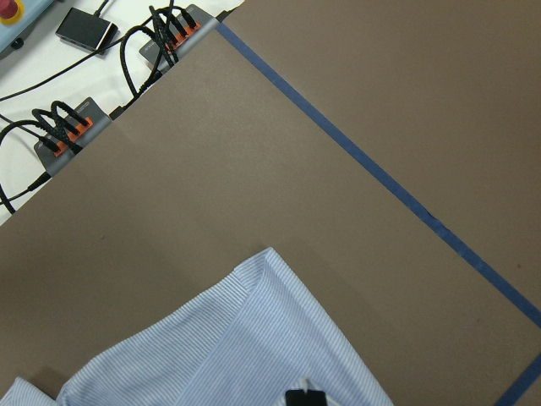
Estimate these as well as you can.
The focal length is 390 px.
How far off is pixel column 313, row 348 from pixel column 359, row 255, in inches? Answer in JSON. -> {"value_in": 3.3}
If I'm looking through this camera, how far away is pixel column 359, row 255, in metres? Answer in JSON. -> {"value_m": 0.325}
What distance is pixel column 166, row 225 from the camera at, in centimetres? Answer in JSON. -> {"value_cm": 34.8}
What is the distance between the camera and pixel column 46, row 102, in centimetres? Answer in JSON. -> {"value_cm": 50.7}
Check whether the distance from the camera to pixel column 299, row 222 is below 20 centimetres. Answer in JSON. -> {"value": false}
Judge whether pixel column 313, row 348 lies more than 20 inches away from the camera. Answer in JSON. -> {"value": false}
